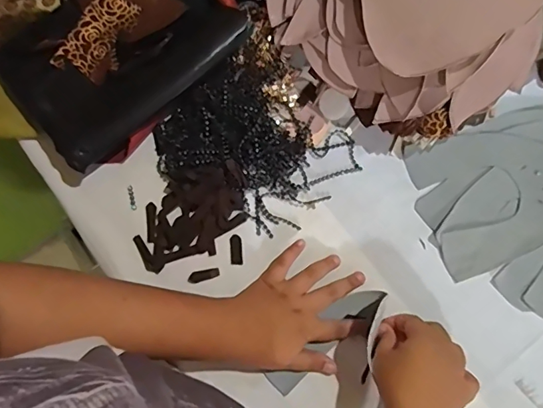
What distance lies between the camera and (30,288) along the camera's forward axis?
328 millimetres

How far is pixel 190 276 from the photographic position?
472mm

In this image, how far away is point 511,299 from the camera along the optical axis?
1.606ft

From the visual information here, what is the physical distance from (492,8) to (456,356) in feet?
1.030

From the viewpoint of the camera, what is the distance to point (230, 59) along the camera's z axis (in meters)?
0.508

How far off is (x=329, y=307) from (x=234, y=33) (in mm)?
310

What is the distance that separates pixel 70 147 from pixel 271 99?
0.734 feet

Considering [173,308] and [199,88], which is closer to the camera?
[173,308]

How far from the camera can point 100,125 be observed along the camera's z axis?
464 mm

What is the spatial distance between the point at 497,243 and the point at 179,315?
1.104 feet

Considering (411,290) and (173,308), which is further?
(411,290)

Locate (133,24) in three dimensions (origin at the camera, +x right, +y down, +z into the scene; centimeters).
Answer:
(-16.2, -21.1, 52.2)

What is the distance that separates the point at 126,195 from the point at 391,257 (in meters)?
0.293

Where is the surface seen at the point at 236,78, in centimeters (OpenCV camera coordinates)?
(-3.9, -14.2, 51.1)

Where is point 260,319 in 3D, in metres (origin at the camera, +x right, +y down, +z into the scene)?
(-0.010, 0.105, 0.425)

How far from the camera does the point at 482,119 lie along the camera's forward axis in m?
0.532

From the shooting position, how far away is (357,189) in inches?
20.21

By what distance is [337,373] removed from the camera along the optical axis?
456 mm

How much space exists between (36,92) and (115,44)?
10.1 cm

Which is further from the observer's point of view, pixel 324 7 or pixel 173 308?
pixel 324 7

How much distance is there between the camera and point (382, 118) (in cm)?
48.2
